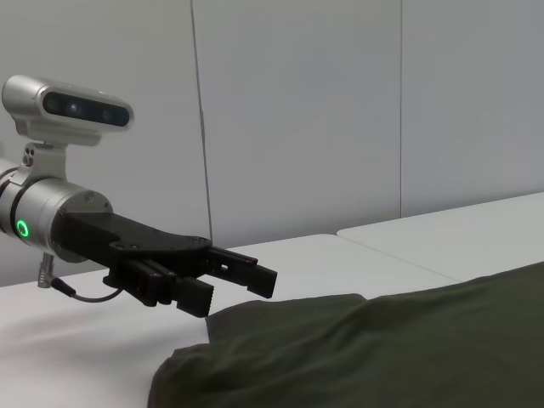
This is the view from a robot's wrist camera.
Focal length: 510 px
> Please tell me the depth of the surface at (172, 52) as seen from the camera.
approx. 813 mm
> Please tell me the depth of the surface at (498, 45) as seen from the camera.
approx. 1063 mm
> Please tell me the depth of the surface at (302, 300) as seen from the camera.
approx. 597 mm
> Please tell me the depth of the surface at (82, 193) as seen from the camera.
approx. 465 mm
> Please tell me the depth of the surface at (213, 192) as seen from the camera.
approx. 883 mm
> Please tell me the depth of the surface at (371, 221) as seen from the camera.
approx. 1024 mm
